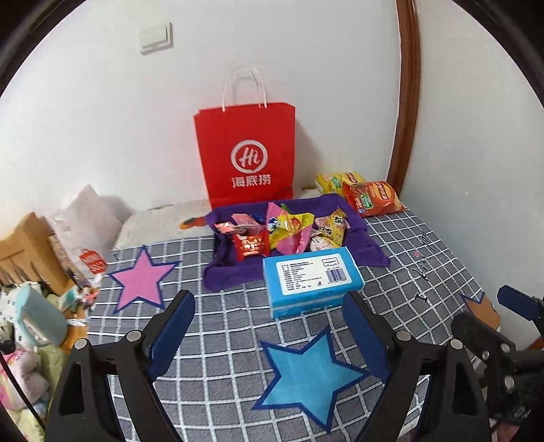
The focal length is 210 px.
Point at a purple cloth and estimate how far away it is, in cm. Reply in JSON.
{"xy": [223, 272], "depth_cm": 36.5}
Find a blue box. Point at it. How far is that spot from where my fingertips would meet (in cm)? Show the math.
Where the fingertips would meet: pixel (268, 290), depth: about 13.1 cm
Blue box: pixel (308, 281), depth: about 31.5 cm
Ahead = object depth - fingertip depth = 31.5 - 13.1 = 18.4 cm
Right of the fingertips: about 6.3 cm
Down from the fingertips: about 3.6 cm
Straight-line distance = sqrt(ahead^2 + right^2 + down^2) = sqrt(18.4^2 + 6.3^2 + 3.6^2) = 19.8 cm
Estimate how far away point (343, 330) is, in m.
0.304
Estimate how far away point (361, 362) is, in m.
0.251
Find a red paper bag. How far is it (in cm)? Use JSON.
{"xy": [246, 145], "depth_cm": 44.1}
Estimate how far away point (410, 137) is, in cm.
58.5
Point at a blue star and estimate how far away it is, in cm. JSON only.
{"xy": [308, 379], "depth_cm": 24.3}
